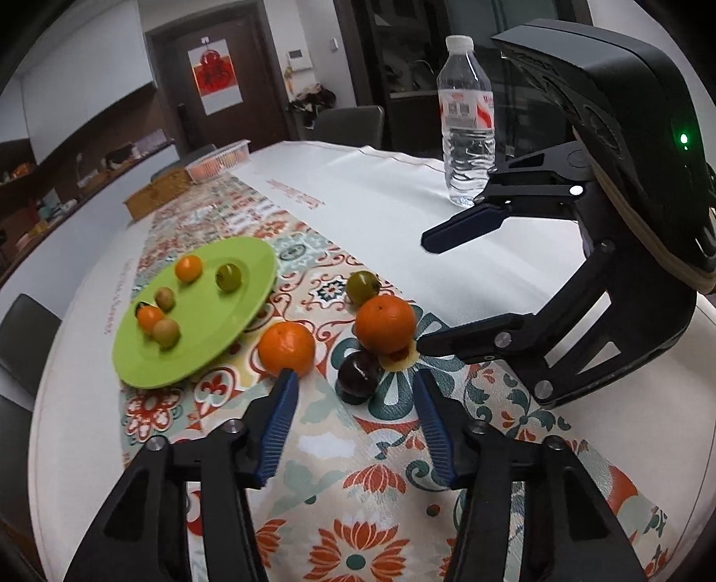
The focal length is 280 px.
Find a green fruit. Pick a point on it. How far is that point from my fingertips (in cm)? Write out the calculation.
Where the fingertips would meet: at (354, 375), depth ≈ 13.1 cm
Green fruit: at (363, 286), depth ≈ 20.9 cm
Forward = object depth − fingertip depth = 20.9 − 13.1 = 7.8 cm
Right of the fingertips ≈ 0.7 cm
Down from the fingertips ≈ -4.8 cm
Distance = √(forward² + right² + down²) = √(7.8² + 0.7² + (-4.8)²) = 9.2 cm
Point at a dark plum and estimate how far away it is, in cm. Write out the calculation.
Pixel: (358, 373)
Opposite edges: (338, 369), (377, 385)
Size in pixels = √((377 − 338)² + (385 − 369)²) = 42 px
Physical size ≈ 2.5 cm
Distance = focal length × physical size ÷ size in pixels = 280 × 2.5 ÷ 42 = 16.7 cm
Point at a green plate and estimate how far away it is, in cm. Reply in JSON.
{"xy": [215, 331], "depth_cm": 22.4}
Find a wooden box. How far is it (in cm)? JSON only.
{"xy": [155, 199], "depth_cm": 73.3}
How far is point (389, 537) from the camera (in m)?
0.101
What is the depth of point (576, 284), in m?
0.080
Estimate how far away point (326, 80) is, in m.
1.643
